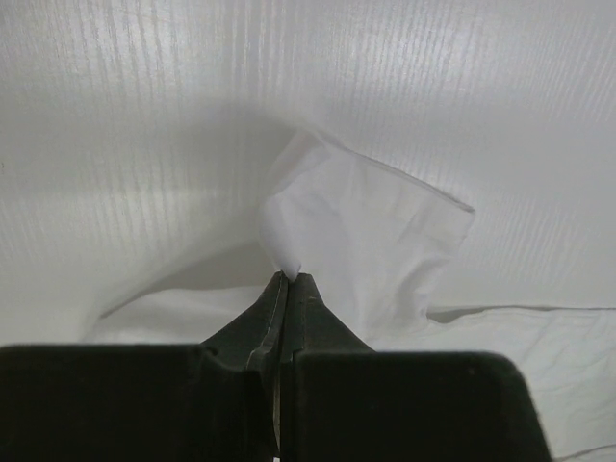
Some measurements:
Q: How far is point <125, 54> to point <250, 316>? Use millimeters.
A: 121 mm.
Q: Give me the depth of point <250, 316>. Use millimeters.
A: 98 mm.
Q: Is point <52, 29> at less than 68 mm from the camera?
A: No.
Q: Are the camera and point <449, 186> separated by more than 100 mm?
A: Yes.
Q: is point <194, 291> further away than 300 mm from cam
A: No.
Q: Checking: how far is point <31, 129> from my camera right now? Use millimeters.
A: 156 mm.
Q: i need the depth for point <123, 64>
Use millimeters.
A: 151 mm.
